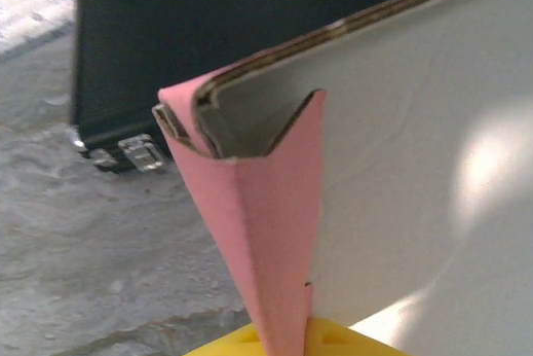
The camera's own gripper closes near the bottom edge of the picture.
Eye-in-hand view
1. Compute the x-y correction (gripper frame, no approach) needed to point the gripper at the black case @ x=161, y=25. (in cm)
left: 11.8 centimeters, then up: 5.1 centimeters
2. How far ahead of the fingertips, along the approach axis, is the black case, in cm?
approximately 31.6 centimeters
